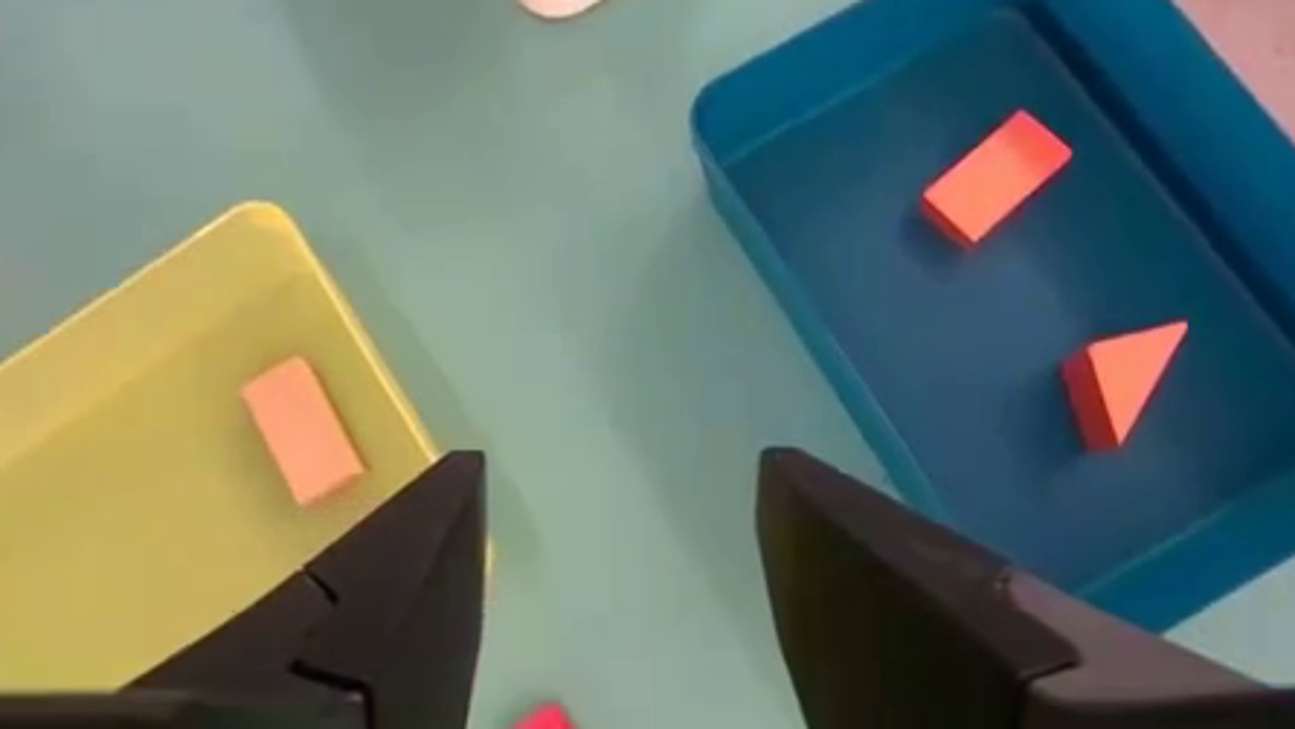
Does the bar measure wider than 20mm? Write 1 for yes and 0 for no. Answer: 1
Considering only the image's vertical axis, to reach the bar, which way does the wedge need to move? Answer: up
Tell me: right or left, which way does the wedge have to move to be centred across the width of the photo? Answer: left
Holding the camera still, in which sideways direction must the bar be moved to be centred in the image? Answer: left
